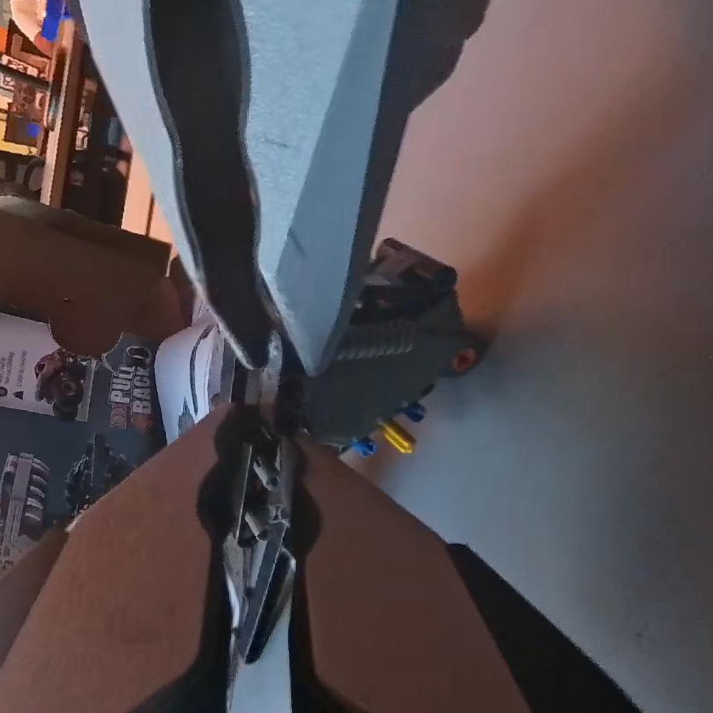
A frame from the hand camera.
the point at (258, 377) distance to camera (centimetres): 13.7
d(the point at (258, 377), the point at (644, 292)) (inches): 3.2
